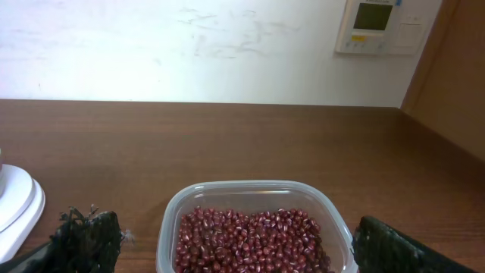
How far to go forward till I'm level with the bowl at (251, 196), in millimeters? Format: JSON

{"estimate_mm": 138}

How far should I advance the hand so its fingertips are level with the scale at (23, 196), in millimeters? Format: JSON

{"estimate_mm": 141}

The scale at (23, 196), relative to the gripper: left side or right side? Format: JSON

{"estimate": "left"}

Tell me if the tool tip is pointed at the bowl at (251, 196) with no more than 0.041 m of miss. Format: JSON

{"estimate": false}

